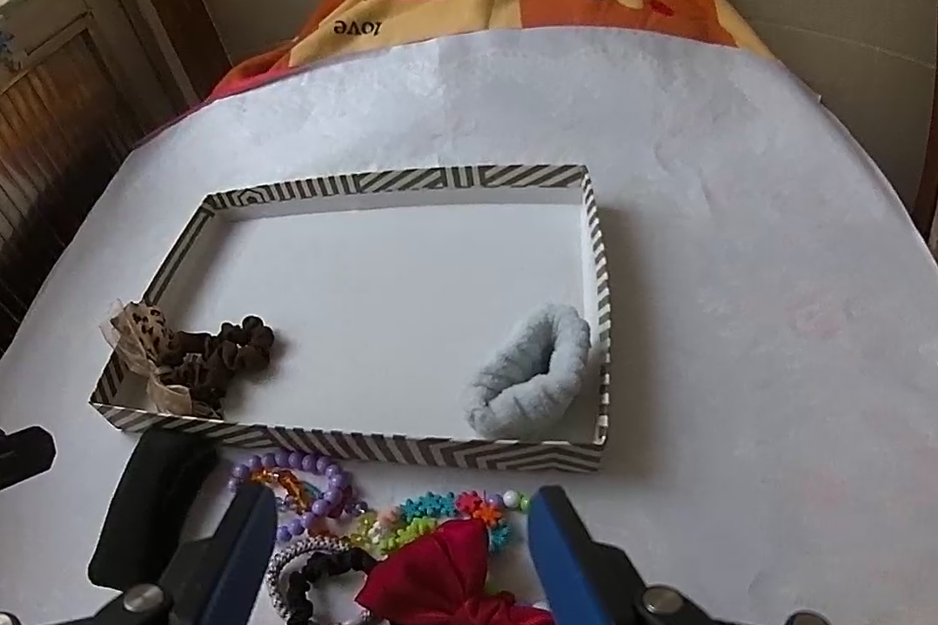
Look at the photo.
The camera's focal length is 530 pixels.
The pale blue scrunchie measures 0.04m across.
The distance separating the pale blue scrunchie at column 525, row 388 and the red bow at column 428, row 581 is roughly 0.10m.
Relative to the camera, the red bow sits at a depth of 0.22m.
